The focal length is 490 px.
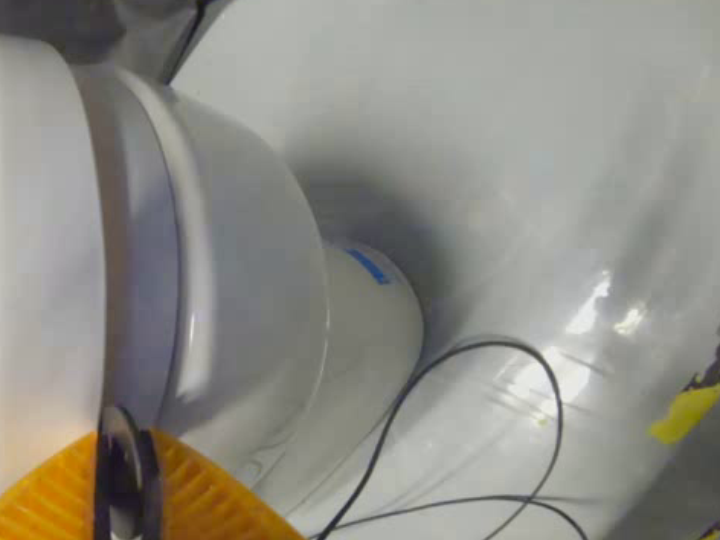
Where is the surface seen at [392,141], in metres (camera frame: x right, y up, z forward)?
(0.048, 0.170, 0.576)

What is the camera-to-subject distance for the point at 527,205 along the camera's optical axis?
0.466 metres

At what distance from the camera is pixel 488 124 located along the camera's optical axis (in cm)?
50.2

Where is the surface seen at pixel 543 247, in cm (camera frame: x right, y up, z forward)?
(18.5, 2.0, 45.1)

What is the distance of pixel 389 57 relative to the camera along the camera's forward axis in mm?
590

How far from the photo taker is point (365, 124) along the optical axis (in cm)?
60.1

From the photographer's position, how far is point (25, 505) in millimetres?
80

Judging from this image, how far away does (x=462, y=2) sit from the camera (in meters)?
0.518

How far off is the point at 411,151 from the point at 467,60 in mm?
146

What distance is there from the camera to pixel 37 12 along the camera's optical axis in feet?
2.060

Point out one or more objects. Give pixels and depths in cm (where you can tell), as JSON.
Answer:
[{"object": "glossy white floor", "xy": [511, 145], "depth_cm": 48.1}, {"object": "small yellow tag", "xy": [691, 406]}, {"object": "toilet lid", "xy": [2, 284]}, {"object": "white toilet", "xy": [237, 284]}]

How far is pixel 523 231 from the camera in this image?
0.466 meters
